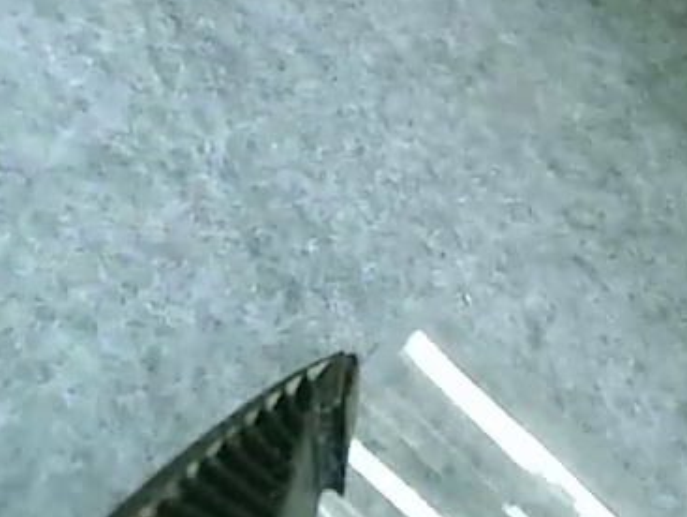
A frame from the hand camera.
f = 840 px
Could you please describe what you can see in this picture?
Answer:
A mottled, pale blue-grey surface fills most of the view. At the bottom, a dark, ribbed, pointed object, likely a gripper finger, reaches in from the edge. Beside it, towards the lower right, are bright white diagonal strips that look like reflections or part of a clear object.
How far is the surface at (x=171, y=96) from where the picture was taken (cm)?
Answer:
approximately 19.6cm
What distance is the grey carpet near (x=283, y=55) from the camera at (cm)?
Answer:
approximately 21.2cm
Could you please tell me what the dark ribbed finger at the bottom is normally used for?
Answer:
Gripping and holding objects
Tell me whether the surface at (x=489, y=88) is closer to the camera than the surface at (x=27, y=255).
Answer:
no
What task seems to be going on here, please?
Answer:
Unclear; possibly reaching for or handling something
